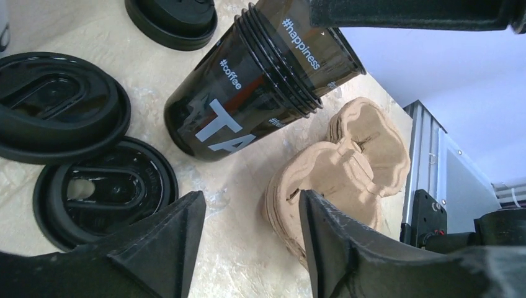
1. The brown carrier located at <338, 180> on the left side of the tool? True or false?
False.
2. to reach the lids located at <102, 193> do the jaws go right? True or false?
False.
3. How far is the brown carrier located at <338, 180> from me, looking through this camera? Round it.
About 26 cm.
